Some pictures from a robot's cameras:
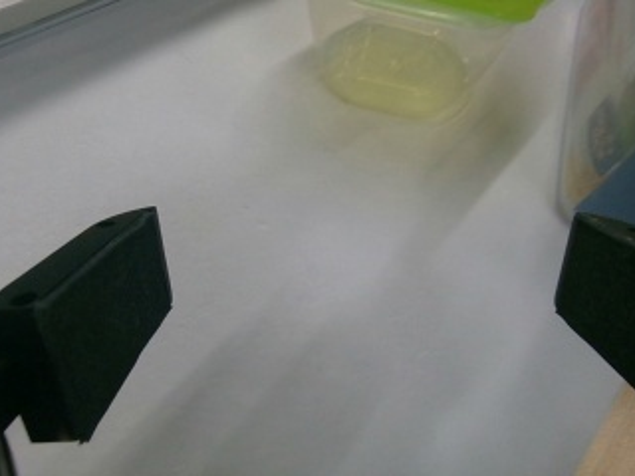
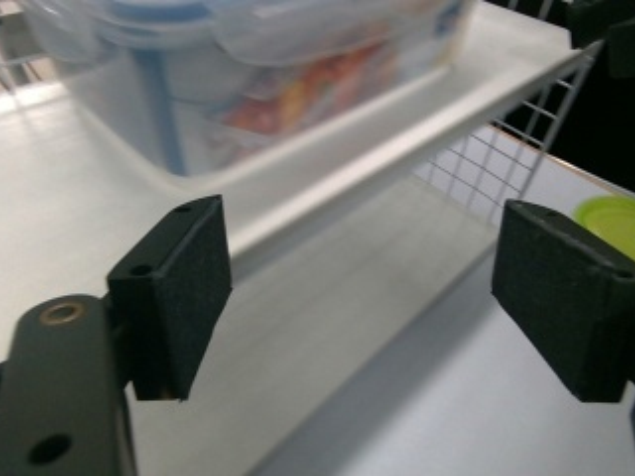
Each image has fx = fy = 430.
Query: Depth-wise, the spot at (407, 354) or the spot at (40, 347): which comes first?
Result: the spot at (40, 347)
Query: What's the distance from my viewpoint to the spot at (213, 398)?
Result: 29.8 cm
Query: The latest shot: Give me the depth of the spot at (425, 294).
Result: 36.2 cm
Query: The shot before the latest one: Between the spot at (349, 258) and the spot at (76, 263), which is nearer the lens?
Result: the spot at (76, 263)
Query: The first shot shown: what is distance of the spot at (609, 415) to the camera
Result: 12.6 cm
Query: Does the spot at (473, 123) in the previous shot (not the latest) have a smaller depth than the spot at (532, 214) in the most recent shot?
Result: no
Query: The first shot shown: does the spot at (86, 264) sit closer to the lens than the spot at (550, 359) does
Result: yes
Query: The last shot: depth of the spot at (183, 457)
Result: 27.2 cm
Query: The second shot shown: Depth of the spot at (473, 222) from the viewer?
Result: 42.3 cm
